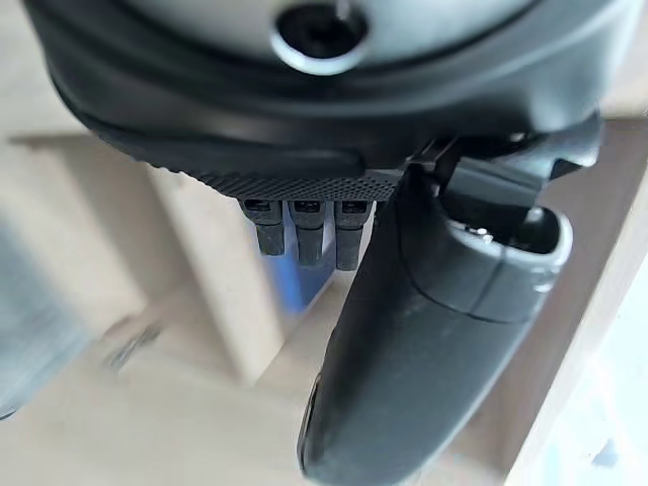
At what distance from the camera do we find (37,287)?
0.569m

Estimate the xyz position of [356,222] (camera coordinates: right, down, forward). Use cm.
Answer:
(0.8, -1.4, 13.7)

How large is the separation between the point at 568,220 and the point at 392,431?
18.8 centimetres

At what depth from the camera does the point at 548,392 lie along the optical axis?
0.736ft

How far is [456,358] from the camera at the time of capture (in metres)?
0.060

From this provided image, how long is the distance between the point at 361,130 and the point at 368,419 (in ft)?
0.213

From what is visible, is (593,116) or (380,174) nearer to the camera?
(593,116)

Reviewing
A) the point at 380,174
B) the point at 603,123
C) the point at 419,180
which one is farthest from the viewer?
the point at 603,123

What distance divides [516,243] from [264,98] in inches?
2.05

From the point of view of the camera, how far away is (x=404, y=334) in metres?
0.060

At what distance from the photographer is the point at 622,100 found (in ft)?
0.468

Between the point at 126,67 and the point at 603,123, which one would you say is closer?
the point at 126,67

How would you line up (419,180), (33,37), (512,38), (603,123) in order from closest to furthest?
(512,38), (419,180), (603,123), (33,37)

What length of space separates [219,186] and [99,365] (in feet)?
2.216

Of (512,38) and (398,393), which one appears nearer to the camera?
(512,38)

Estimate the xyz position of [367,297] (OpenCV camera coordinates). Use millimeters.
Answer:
(6, 9, 65)

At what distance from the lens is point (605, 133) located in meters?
0.169

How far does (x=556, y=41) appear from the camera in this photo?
0.039 m

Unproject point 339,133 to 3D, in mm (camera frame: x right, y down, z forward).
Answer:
(0, -20, 51)

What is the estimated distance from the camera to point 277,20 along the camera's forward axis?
0.124ft

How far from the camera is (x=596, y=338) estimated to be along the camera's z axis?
0.187 metres

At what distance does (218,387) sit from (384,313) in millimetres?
542

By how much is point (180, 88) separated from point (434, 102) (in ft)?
0.122
